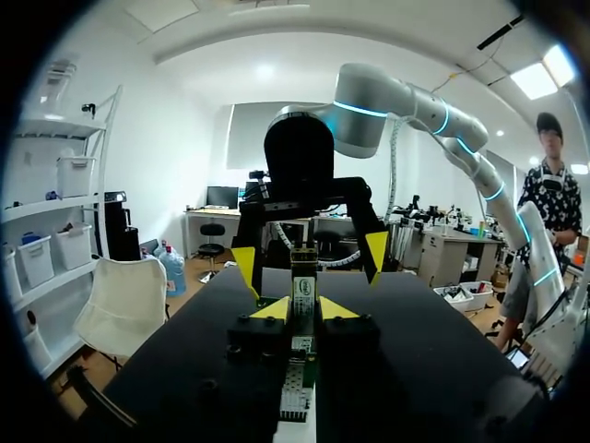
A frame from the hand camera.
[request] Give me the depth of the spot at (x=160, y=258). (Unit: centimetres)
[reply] The depth of the spot at (x=160, y=258) is 150.5 cm.
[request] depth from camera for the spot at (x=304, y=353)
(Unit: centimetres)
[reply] The distance between the lens and the spot at (x=304, y=353) is 11.2 cm.
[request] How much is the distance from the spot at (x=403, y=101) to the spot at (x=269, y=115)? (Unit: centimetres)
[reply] The distance of the spot at (x=403, y=101) from the spot at (x=269, y=115) is about 311.8 cm.
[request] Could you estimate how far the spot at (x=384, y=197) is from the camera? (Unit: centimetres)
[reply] In this image, the depth of the spot at (x=384, y=197) is roughly 291.5 cm.
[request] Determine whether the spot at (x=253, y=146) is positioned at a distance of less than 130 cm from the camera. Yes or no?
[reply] No.
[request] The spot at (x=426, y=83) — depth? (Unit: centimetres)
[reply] The distance between the lens and the spot at (x=426, y=83) is 154.4 cm.
